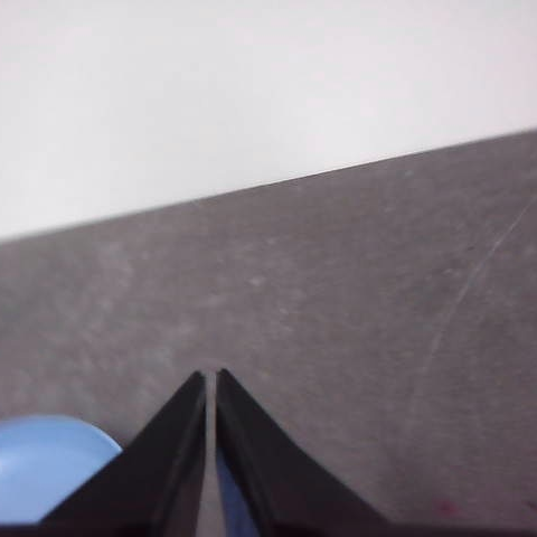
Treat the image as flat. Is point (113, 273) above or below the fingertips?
Above
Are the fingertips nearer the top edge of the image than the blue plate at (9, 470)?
Yes
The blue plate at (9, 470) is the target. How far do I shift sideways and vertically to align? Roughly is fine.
Left 0.13 m, down 0.17 m
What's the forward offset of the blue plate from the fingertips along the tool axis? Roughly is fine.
0.15 m
